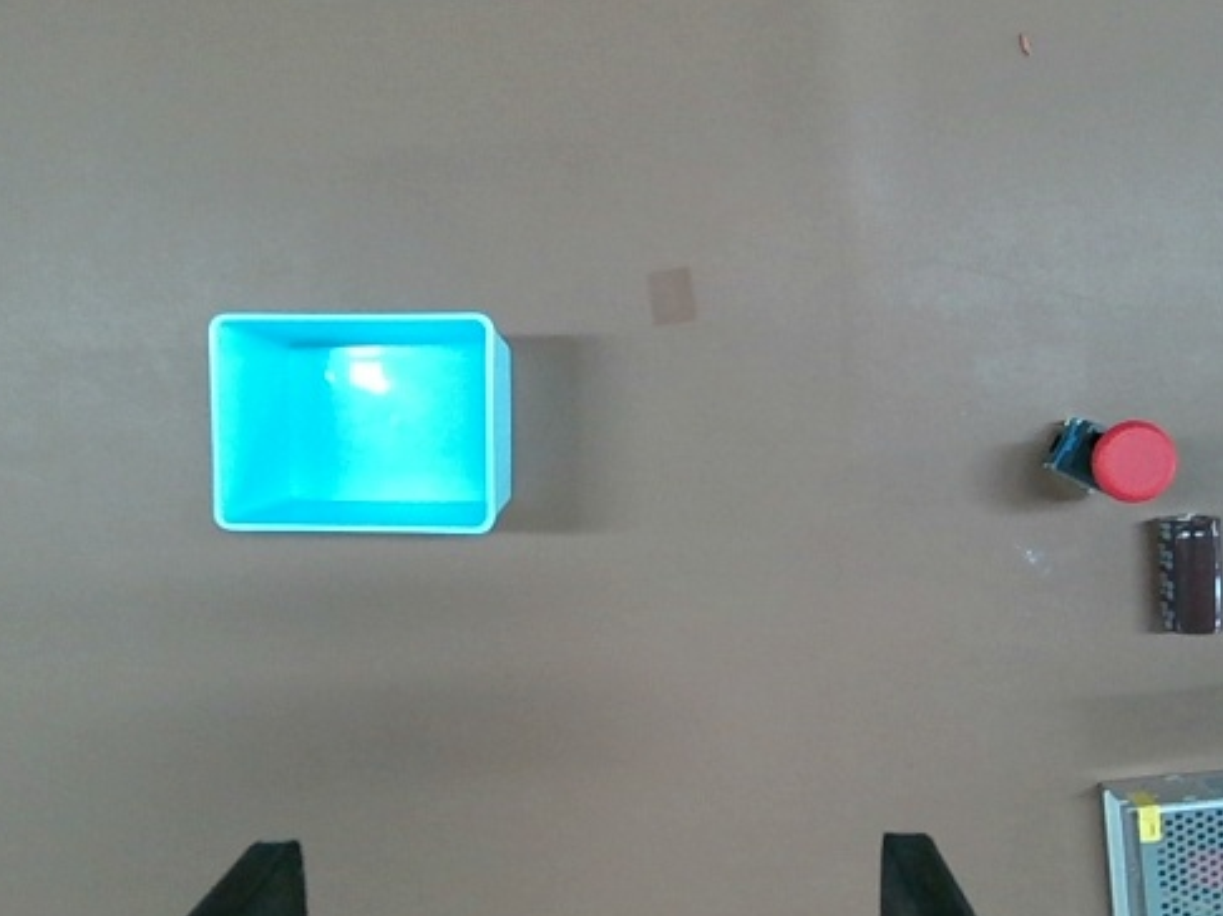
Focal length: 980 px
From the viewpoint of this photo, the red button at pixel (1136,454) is 17.7 inches away.
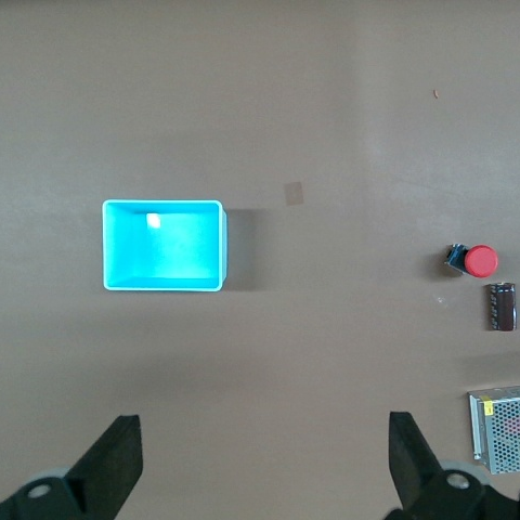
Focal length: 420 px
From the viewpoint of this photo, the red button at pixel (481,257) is 19.1 inches away.
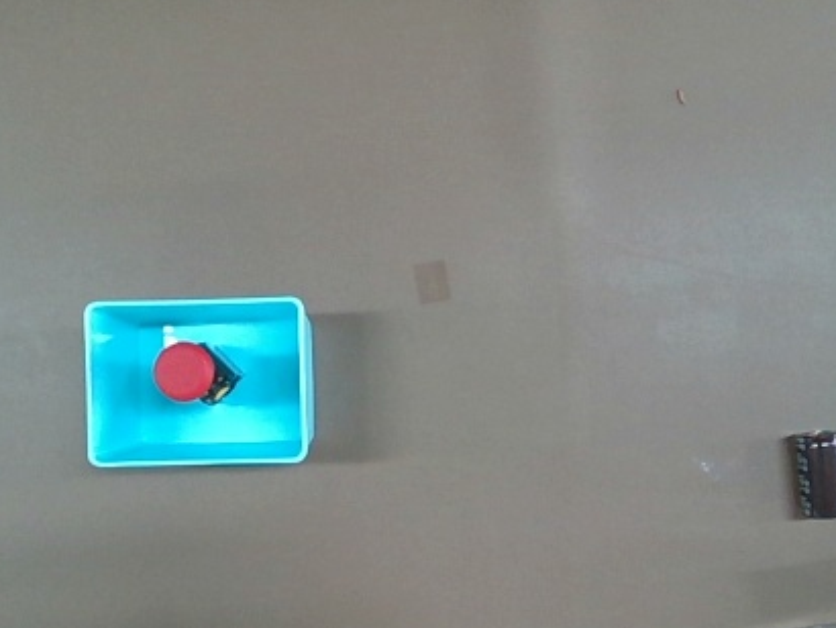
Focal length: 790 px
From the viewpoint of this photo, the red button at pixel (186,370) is 19.9 inches away.
